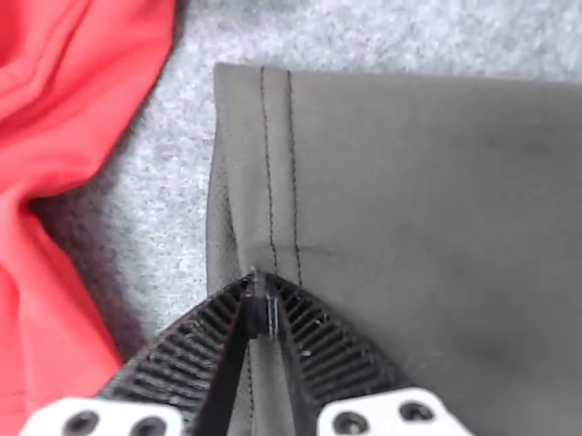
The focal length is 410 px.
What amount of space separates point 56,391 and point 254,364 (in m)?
0.07

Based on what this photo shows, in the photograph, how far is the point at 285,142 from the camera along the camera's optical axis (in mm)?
108

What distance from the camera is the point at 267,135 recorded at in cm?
10.8

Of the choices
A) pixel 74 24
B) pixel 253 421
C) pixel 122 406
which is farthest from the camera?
pixel 253 421

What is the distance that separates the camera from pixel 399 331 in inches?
4.43

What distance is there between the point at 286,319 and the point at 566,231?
0.07 metres

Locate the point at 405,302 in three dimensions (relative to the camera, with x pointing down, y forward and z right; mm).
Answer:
(24, 111, 33)

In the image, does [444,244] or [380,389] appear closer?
[380,389]

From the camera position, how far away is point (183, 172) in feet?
0.40

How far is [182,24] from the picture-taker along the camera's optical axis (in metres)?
0.11

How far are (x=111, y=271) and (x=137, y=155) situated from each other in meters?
0.04

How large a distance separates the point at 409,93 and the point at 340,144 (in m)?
0.02

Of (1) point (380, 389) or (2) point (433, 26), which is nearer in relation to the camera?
(1) point (380, 389)

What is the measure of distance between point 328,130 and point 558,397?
9.3 centimetres

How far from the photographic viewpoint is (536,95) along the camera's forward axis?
99 millimetres

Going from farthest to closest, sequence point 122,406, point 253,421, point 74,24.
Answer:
point 253,421 > point 74,24 > point 122,406

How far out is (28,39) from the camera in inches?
4.03

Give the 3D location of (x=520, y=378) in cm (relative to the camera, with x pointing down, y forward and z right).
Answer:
(4.4, 11.0, 6.3)

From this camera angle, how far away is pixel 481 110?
0.10m

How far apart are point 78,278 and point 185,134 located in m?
0.05

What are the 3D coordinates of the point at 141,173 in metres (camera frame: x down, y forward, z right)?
(-0.012, 0.123, -0.042)

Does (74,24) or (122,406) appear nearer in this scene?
(122,406)

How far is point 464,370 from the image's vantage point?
112mm
